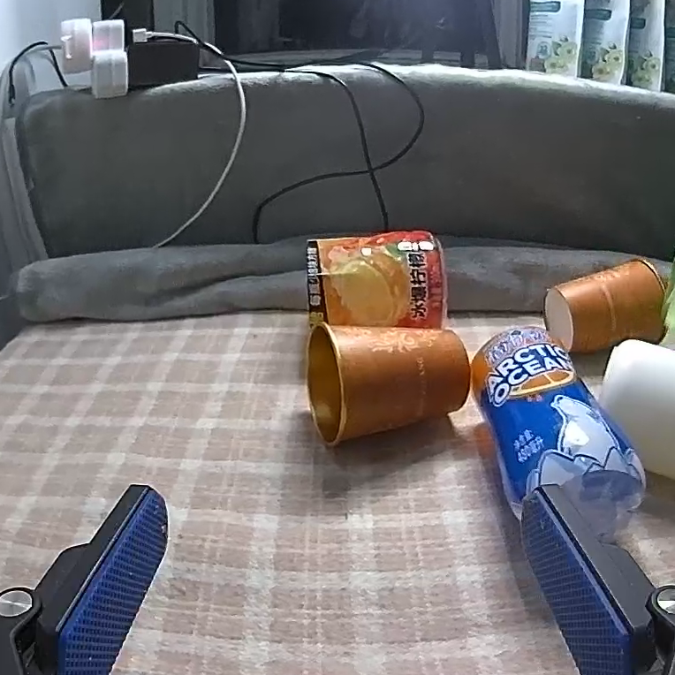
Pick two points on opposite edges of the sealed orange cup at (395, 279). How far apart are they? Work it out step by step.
True size ≈ 9.2 cm
Edge pixels: (307, 279), (445, 279)
Size in the image = 445 - 307 = 138 px
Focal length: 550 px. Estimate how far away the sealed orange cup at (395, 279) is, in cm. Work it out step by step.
Distance = focal length × true size / size in the image = 550 × 9.2 / 138 = 36.7 cm
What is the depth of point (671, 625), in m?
0.066
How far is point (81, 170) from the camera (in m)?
0.438
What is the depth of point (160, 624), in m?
0.207
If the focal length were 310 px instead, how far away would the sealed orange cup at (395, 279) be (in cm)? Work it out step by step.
Distance = focal length × true size / size in the image = 310 × 9.2 / 138 = 20.7 cm
